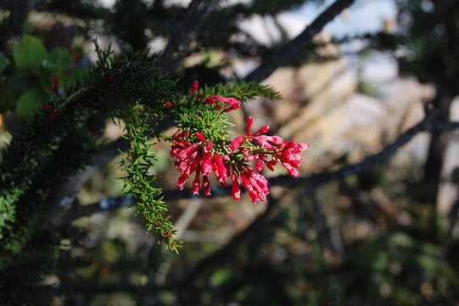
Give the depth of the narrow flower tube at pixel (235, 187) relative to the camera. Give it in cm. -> 30.2 centimetres
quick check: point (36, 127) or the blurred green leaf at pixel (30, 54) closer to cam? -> point (36, 127)
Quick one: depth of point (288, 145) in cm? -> 30.1 centimetres
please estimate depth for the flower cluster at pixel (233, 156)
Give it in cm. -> 29.6 centimetres
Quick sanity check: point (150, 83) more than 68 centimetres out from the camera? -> no
